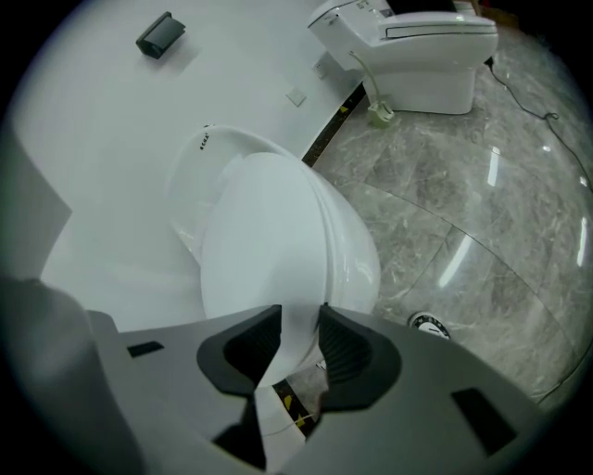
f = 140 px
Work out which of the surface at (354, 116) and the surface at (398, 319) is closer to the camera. surface at (398, 319)
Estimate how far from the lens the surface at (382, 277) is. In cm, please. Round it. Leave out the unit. 44
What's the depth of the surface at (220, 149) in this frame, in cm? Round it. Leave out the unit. 32
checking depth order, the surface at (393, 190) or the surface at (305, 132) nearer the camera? surface at (393, 190)
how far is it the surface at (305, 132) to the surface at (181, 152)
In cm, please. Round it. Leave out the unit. 66
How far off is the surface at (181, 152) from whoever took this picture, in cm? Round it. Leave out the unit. 29
